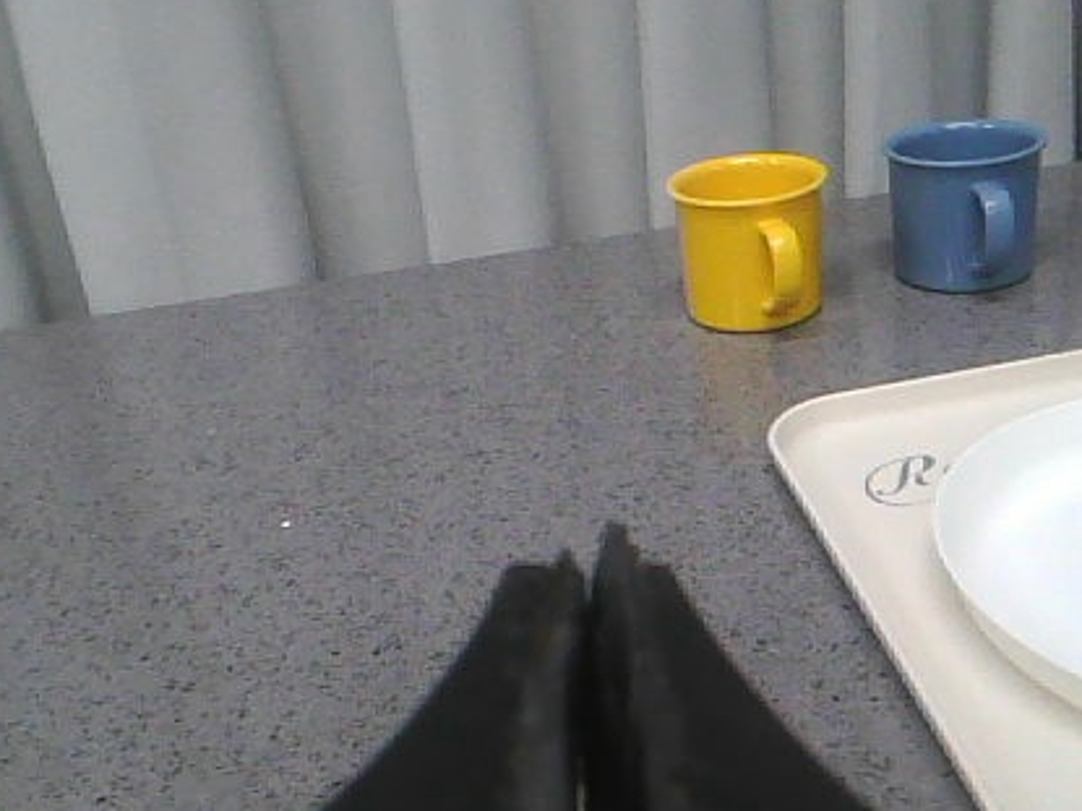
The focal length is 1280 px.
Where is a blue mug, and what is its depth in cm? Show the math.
Position in the image: (965, 176)
Edge pixels: (892, 206), (1036, 206)
Size in pixels = 1036 - 892 = 144 px
Actual size ~ 6.7 cm
Depth = focal length * actual size / size in pixels = 1280 * 6.7 / 144 = 59.6 cm
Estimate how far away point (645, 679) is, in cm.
9.1
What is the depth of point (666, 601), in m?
0.106
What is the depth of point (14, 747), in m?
0.396
